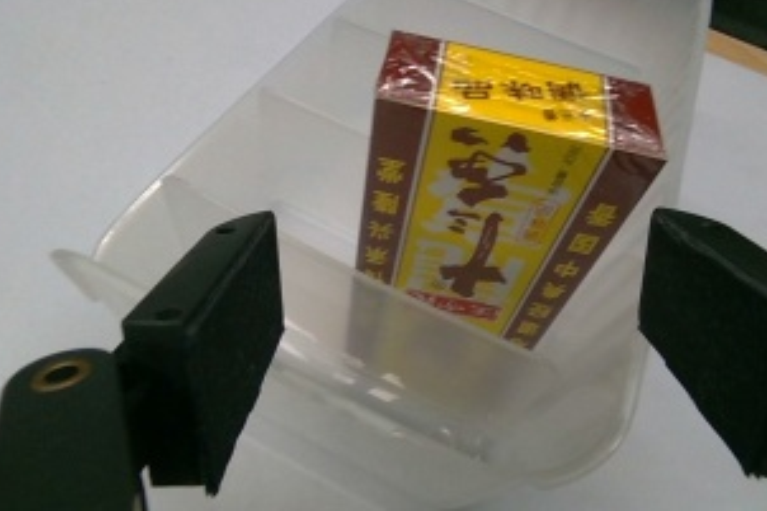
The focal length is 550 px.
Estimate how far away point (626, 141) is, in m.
0.113
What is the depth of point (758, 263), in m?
0.073
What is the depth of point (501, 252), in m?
0.141
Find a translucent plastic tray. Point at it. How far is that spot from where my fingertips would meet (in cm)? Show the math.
Where the fingertips would meet: pixel (459, 237), depth ≈ 11.2 cm
Translucent plastic tray: pixel (400, 362), depth ≈ 17.5 cm
Ahead = object depth - fingertip depth = 17.5 - 11.2 = 6.3 cm
Right of the fingertips ≈ -1.4 cm
Down from the fingertips ≈ 4.3 cm
Straight-line distance = sqrt(ahead^2 + right^2 + down^2) = sqrt(6.3^2 + (-1.4)^2 + 4.3^2) = 7.8 cm
